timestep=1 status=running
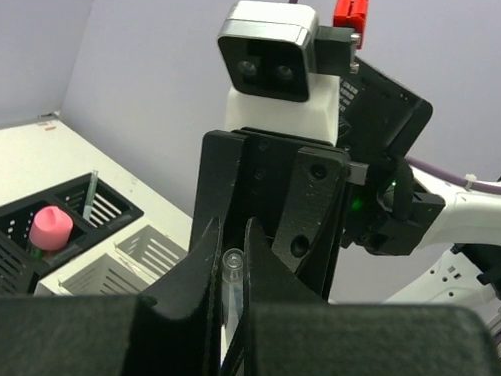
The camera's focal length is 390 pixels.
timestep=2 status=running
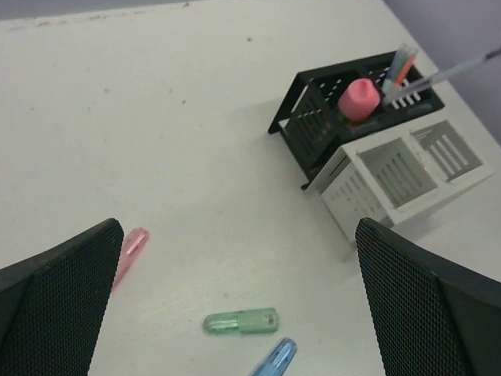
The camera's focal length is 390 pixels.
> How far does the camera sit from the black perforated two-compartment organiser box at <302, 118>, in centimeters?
51.7 centimeters
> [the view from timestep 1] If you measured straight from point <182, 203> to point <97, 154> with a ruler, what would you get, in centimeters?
21.8 centimeters
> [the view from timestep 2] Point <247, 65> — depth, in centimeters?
64.4 centimeters
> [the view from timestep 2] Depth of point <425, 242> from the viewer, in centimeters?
56.9 centimeters
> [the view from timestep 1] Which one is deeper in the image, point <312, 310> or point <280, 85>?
point <280, 85>
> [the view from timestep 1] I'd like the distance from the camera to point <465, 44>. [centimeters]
60.3 centimeters
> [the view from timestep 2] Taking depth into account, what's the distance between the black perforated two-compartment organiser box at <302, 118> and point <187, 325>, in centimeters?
29.3 centimeters
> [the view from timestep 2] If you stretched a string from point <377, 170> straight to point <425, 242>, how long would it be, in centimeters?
14.3 centimeters
